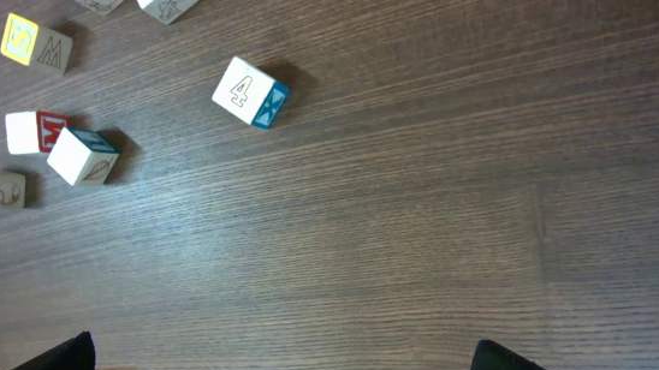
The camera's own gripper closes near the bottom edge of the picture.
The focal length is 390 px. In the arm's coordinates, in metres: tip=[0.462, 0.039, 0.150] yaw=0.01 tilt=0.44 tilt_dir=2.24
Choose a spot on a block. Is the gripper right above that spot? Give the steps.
Block: at (250, 94)
Spot straight below the gripper: (353, 250)
Offset right in the image ≈ -0.058 m
Offset up in the image ≈ 0.094 m
Image right, in the arm's axes = (cos(yaw), sin(yaw)) = (cos(0.01), sin(0.01)) = (1.000, 0.010)
Image up, in the arm's axes = (-sin(yaw), cos(yaw)) = (-0.010, 1.000)
Move = offset right · image right + offset up · image up = -0.058 · (1.000, 0.010) + 0.094 · (-0.010, 1.000) = (-0.059, 0.093) m
Goal = tip + move = (0.462, 0.039) + (-0.059, 0.093) = (0.403, 0.132) m
Distance to move = √((-0.059)² + 0.093²) = 0.110 m
Lined up (within 0.02 m)? 0.110 ≥ 0.02, so no
